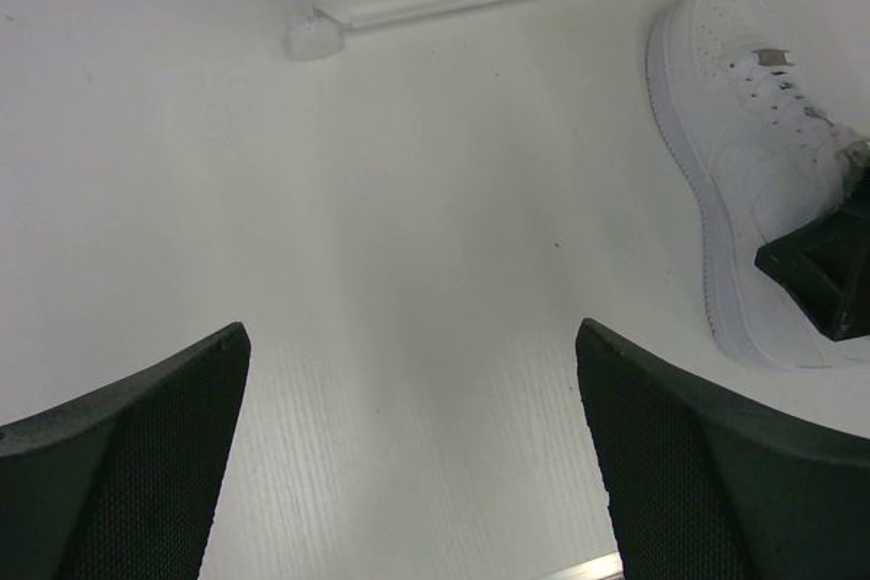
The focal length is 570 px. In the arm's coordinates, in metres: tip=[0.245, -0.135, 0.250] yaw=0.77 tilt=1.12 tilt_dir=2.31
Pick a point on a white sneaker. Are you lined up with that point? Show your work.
White sneaker: pixel (761, 158)
Spot straight below the gripper: (390, 374)
Error right in the picture ≈ 0.221 m
Error up in the picture ≈ 0.123 m
Picture right, in the arm's axes = (cos(yaw), sin(yaw)) = (cos(0.77), sin(0.77)) = (0.718, 0.696)
Picture up, in the arm's axes = (-sin(yaw), cos(yaw)) = (-0.696, 0.718)
Move = error right × picture right + error up × picture up = 0.221 × (0.718, 0.696) + 0.123 × (-0.696, 0.718) = (0.073, 0.242) m
Goal = tip + move = (0.245, -0.135) + (0.073, 0.242) = (0.318, 0.107) m
Distance to move = √(0.073² + 0.242²) = 0.253 m
Lined up (within 0.02 m)? 0.253 ≥ 0.02, so no
